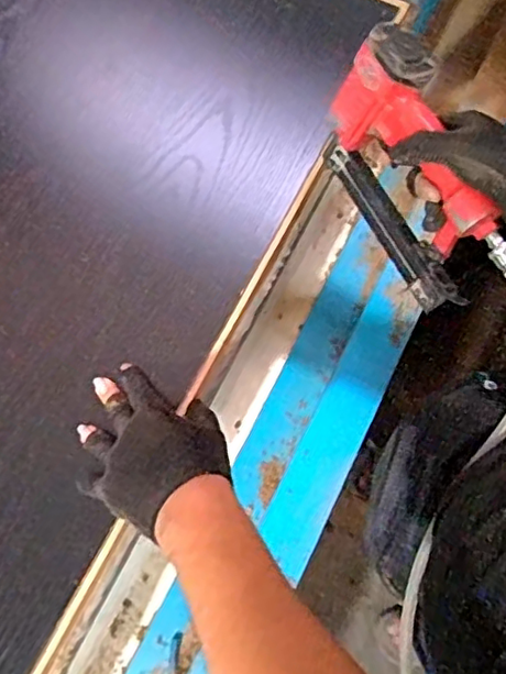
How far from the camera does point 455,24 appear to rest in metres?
0.887

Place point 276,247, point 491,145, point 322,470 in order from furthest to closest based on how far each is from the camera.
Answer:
point 322,470 → point 276,247 → point 491,145

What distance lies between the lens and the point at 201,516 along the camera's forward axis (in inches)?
19.15

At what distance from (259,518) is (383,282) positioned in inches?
12.62

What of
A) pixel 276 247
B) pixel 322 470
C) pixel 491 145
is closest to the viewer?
pixel 491 145

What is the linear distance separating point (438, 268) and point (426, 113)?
0.144 m

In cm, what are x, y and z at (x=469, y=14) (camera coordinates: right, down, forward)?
(32.7, -48.6, 88.8)

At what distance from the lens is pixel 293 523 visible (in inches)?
29.20

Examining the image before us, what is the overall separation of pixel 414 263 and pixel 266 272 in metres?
0.164

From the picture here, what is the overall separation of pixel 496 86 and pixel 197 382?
2.084 feet

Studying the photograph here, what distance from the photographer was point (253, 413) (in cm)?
81.1

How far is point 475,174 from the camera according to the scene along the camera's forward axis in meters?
0.479

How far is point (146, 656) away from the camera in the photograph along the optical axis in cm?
76.6

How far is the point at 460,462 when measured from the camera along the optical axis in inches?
24.66

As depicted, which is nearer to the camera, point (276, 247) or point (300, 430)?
point (276, 247)

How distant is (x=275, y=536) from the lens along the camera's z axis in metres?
0.736

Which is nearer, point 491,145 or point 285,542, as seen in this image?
point 491,145

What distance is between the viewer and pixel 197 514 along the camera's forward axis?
49.0 centimetres

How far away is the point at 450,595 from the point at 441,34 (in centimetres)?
77.4

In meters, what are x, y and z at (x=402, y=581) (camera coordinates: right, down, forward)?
(0.147, 0.230, 0.633)

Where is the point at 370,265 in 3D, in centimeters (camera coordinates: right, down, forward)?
(16.3, -10.0, 84.9)

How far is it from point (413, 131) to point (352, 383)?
332 millimetres
